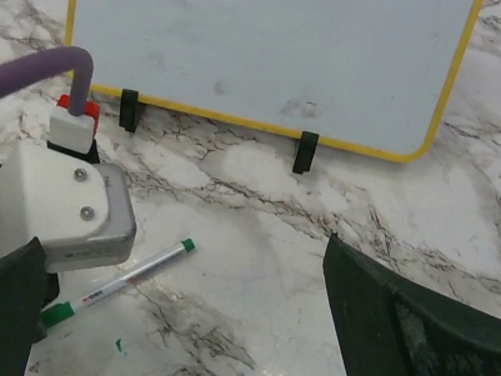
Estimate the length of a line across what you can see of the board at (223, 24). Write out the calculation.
Real span: about 30.2 cm
Opposite edges: (68, 24), (472, 24)
Span in the image = 472 - 68 = 404 px
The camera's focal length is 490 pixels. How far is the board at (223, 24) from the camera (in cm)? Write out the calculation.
Distance = focal length * real span / span in the image = 490 * 30.2 / 404 = 36.6 cm
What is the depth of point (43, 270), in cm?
15.3
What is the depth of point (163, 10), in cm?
37.5
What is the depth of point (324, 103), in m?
0.38
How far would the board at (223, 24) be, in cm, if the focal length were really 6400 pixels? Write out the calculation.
Distance = focal length * real span / span in the image = 6400 * 30.2 / 404 = 478.4 cm
